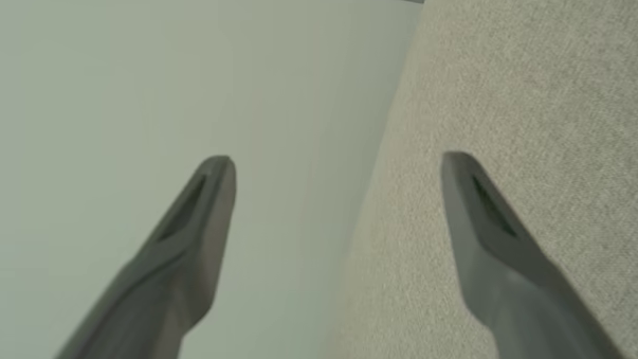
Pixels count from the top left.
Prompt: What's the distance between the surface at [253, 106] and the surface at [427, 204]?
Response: 0.438 metres

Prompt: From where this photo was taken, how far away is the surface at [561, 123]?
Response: 0.207 metres

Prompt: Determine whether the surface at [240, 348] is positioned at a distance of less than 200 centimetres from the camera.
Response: yes

